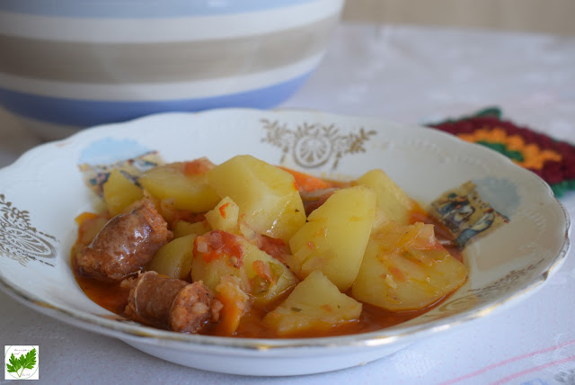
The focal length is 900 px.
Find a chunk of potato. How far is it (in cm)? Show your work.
Position in the image: (406, 269)
Opposite edges: (358, 275), (461, 263)
Size in the image = √((461 - 358)² + (275 - 263)²) = 104 px
True size ≈ 4.1 cm
Distance = focal length · true size / size in the image = 900 · 4.1 / 104 = 35.5 cm
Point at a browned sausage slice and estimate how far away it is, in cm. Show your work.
Position in the image: (125, 244)
Opposite edges: (84, 273), (162, 217)
Size in the image = √((162 - 84)² + (273 - 217)²) = 96 px
True size ≈ 3.9 cm
Distance = focal length · true size / size in the image = 900 · 3.9 / 96 = 36.6 cm
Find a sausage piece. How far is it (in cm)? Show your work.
Position in the image: (172, 303)
Opposite edges: (128, 296), (218, 311)
Size in the image = √((218 - 128)² + (311 - 296)²) = 91 px
True size ≈ 3.4 cm
Distance = focal length · true size / size in the image = 900 · 3.4 / 91 = 33.6 cm
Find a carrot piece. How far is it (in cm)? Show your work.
Position in the image: (230, 305)
Opposite edges: (229, 335), (232, 277)
Size in the image = √((232 - 229)² + (335 - 277)²) = 58 px
True size ≈ 2.1 cm
Distance = focal length · true size / size in the image = 900 · 2.1 / 58 = 32.6 cm
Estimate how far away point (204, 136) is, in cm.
46.3
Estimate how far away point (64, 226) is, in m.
0.388
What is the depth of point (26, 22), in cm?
43.1
